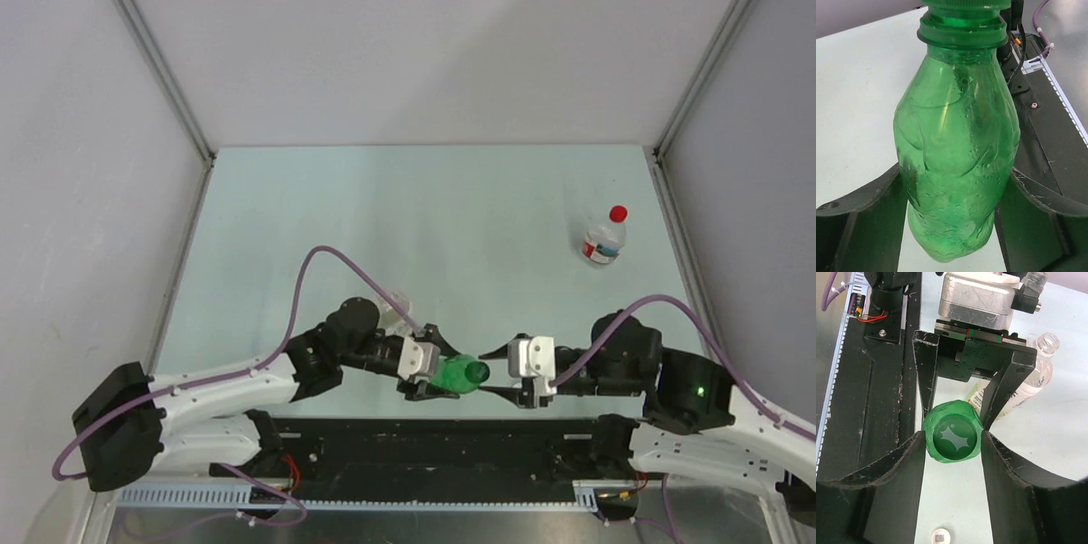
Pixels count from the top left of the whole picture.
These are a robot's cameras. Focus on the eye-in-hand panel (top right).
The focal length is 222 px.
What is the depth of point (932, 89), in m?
0.086
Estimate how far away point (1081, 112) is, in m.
0.333
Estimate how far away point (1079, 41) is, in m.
0.400
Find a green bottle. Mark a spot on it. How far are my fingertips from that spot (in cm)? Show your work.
Where the fingertips would meet: pixel (954, 164), depth ≈ 14.9 cm
Green bottle: pixel (955, 159), depth ≈ 9.0 cm
Forward = object depth − fingertip depth = 9.0 − 14.9 = -5.9 cm
Right of the fingertips ≈ 0.1 cm
Down from the fingertips ≈ -0.9 cm
Straight-line distance = √(forward² + right² + down²) = √((-5.9)² + 0.1² + (-0.9)²) = 6.0 cm
